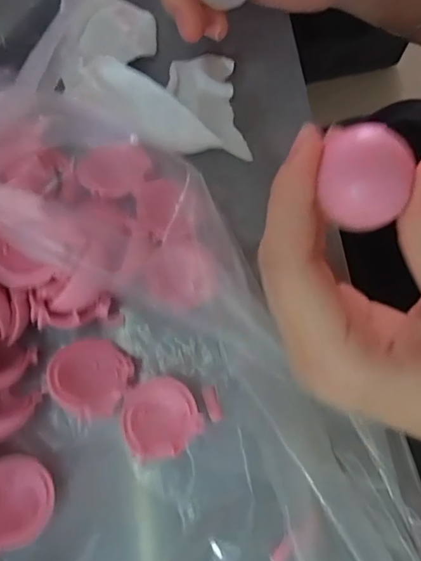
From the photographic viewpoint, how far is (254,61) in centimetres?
23.8

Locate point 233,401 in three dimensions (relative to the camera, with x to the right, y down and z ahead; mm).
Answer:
(10, 48, 206)

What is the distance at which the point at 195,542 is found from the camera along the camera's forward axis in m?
0.195

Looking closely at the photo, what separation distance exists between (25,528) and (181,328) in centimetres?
9.3

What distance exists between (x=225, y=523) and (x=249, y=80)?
0.197m

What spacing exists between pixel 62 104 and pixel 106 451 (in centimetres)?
15.2

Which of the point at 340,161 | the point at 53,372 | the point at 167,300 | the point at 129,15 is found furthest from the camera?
the point at 129,15

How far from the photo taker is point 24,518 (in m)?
0.193

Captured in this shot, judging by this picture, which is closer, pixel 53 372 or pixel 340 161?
pixel 340 161

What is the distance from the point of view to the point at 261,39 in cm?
24.1

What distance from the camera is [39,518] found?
19.2 cm

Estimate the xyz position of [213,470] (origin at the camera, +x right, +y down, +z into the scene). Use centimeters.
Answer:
(0.2, 7.4, 20.4)

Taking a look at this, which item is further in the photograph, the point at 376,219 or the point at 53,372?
the point at 53,372

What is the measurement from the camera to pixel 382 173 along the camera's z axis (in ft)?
0.442

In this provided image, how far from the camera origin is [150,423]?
198mm

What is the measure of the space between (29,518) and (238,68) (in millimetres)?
215

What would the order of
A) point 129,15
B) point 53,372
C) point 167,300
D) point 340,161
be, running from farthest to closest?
point 129,15 > point 167,300 > point 53,372 > point 340,161

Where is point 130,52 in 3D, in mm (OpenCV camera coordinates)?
(-37, -109, 226)

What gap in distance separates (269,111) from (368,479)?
171 millimetres

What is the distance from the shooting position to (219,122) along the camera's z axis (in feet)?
0.742

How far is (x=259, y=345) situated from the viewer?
0.200 m

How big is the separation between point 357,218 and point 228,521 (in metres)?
0.129
